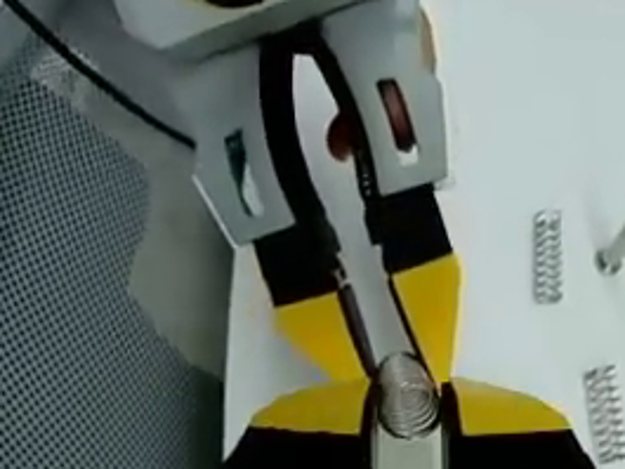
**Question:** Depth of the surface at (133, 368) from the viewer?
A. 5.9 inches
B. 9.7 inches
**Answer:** B.

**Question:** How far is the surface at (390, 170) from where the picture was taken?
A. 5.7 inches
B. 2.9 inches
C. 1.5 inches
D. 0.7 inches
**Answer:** A.

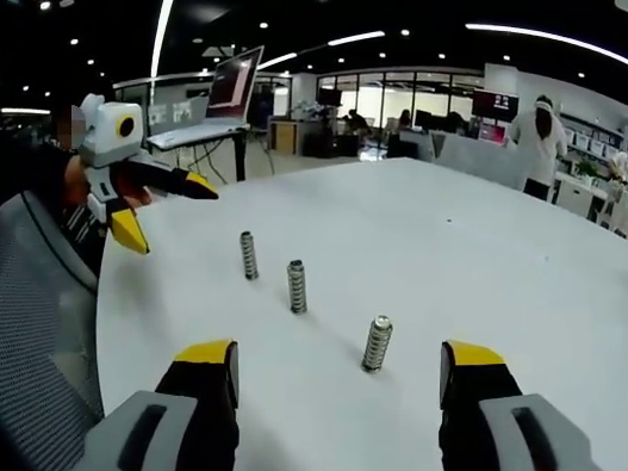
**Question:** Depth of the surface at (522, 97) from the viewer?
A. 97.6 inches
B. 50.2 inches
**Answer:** A.

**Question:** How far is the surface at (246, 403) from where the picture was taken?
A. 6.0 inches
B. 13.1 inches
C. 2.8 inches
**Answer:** A.

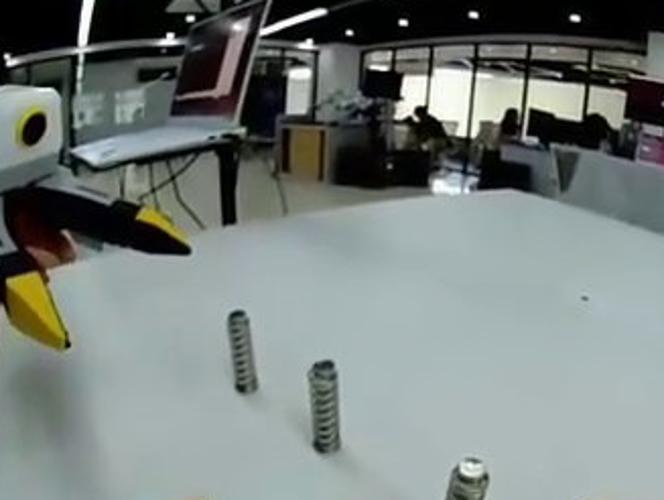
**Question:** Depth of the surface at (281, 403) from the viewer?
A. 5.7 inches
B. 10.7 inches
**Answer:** B.

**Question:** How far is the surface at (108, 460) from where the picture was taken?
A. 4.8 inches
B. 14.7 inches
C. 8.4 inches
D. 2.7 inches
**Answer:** C.

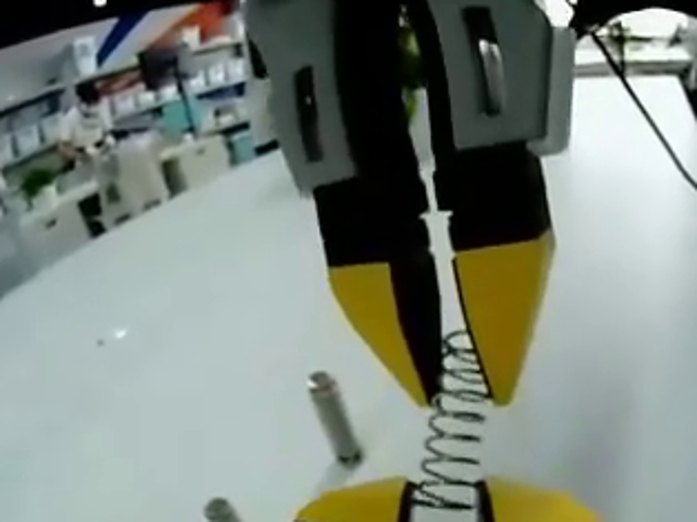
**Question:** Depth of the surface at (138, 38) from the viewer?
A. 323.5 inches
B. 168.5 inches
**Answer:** B.

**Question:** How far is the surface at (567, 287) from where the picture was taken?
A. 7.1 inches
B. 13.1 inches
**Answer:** B.

